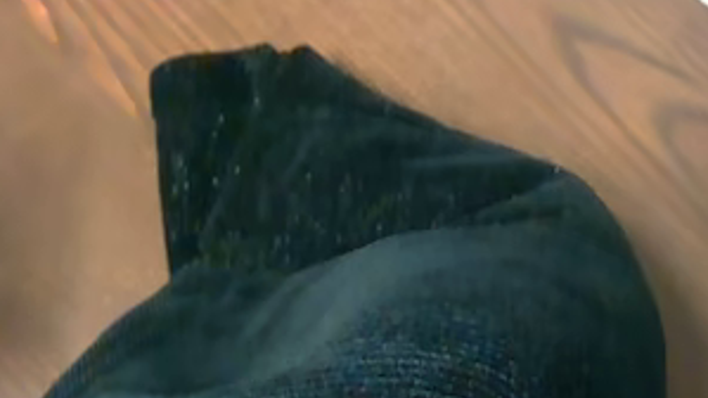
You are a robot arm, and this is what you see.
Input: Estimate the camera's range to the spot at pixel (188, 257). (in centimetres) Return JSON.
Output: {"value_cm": 42.6}
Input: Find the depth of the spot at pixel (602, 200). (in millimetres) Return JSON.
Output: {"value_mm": 465}
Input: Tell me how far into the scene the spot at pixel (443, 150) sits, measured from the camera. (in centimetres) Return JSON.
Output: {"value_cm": 45.7}
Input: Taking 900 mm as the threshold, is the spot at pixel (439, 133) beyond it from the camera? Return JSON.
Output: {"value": false}
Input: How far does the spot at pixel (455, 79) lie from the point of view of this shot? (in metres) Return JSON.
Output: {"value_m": 0.504}
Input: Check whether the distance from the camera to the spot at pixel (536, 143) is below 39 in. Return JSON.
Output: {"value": true}
